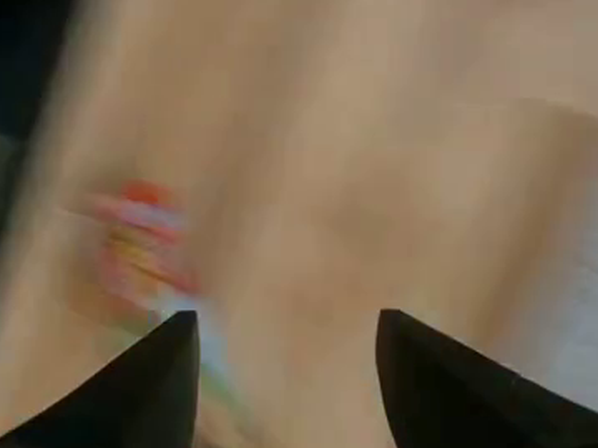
how far is the red-pink bar at x=140, y=262 away from the gripper tips
a. 2.3 inches
b. 5.6 inches
c. 1.5 inches
d. 3.6 inches
Answer: b
